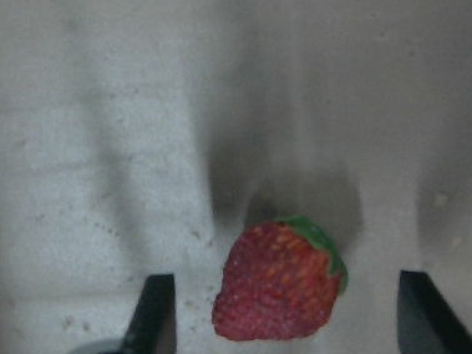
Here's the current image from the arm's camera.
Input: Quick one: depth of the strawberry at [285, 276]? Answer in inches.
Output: 6.3 inches
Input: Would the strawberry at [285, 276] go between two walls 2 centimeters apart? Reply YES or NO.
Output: NO
